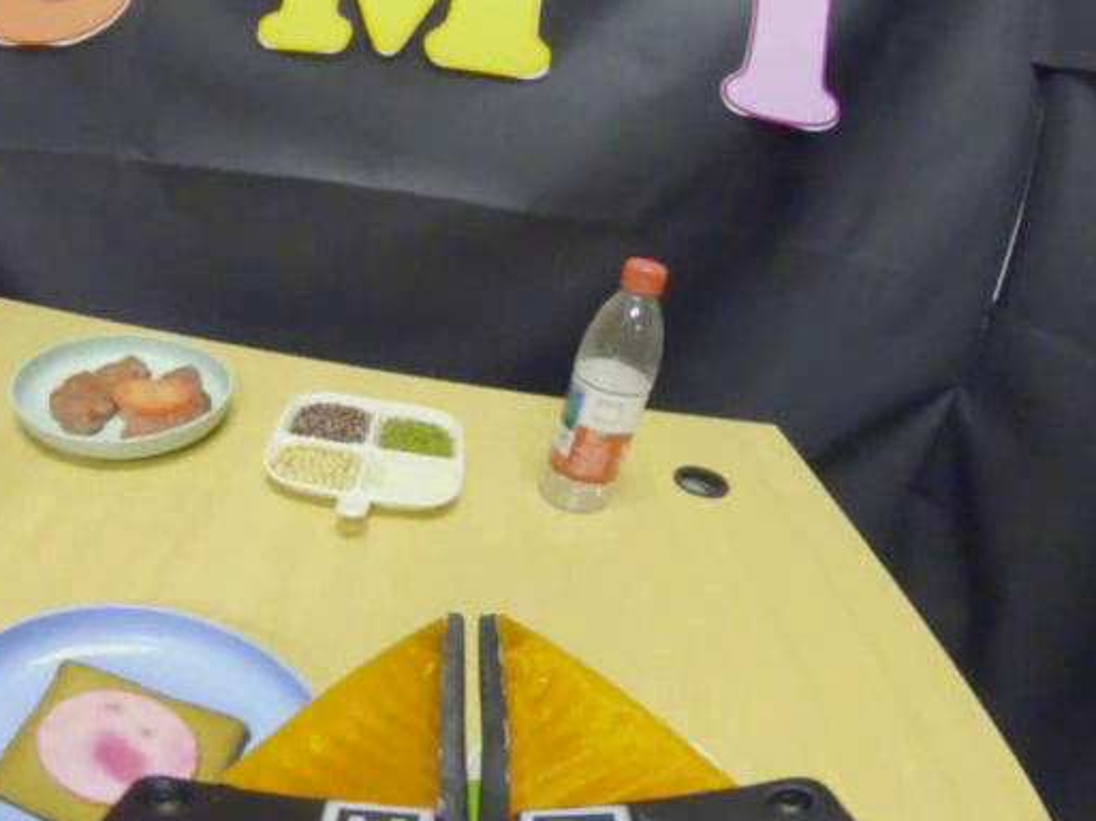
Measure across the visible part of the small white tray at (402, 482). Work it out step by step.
Real size ≈ 16.1 cm
Edge pixels: (268, 442), (462, 475)
Size in pixels = sqrt((462 - 268)^2 + (475 - 442)^2) = 197 px
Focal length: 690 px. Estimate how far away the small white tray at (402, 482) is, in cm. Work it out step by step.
Distance from the camera = focal length * real size / size in pixels = 690 * 16.1 / 197 = 56.4 cm
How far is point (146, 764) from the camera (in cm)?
20.4
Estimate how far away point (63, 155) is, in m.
0.73
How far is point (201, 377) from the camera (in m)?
0.61
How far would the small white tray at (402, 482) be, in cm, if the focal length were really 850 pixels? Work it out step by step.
Distance from the camera = focal length * real size / size in pixels = 850 * 16.1 / 197 = 69.5 cm
